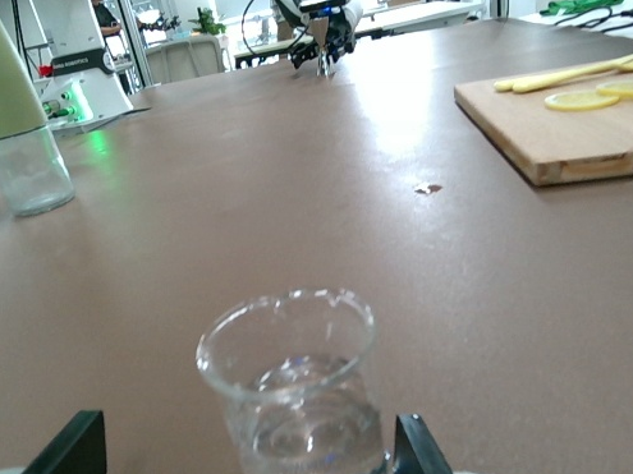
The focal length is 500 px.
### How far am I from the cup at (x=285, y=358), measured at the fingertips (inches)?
1 inch

